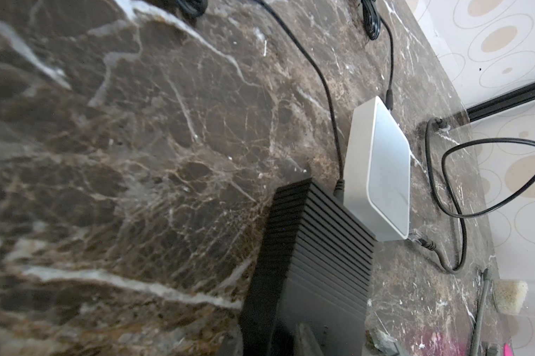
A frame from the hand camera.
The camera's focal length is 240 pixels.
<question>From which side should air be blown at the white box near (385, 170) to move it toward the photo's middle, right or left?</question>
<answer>right</answer>
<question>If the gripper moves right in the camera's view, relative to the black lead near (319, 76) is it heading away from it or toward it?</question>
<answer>toward it</answer>
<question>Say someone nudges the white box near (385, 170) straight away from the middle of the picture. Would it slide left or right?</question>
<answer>right</answer>
